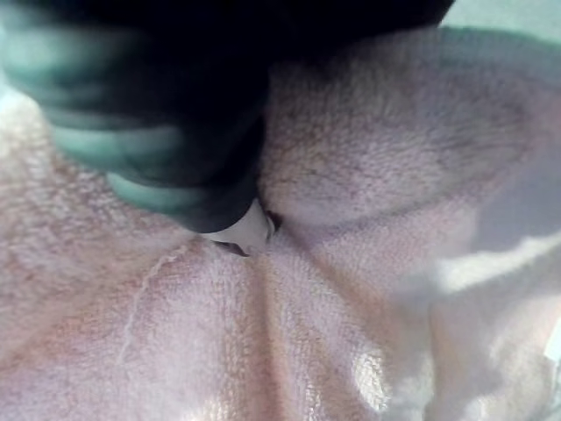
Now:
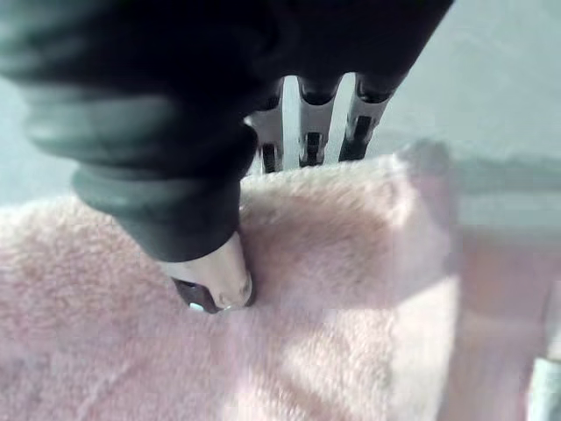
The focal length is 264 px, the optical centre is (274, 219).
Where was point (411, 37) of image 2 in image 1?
on the gripper
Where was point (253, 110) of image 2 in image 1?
on the gripper
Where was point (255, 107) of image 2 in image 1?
on the gripper
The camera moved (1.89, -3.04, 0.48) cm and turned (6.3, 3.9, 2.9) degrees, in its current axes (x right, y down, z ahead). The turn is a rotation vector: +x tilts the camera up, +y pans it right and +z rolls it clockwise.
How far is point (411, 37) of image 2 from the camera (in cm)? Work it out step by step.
Same point in image 1: it moves with the camera, so can't triangulate
Depth ≈ 6.7 cm
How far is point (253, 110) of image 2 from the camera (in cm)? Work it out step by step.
Same point in image 1: it moves with the camera, so can't triangulate
Depth ≈ 5.9 cm
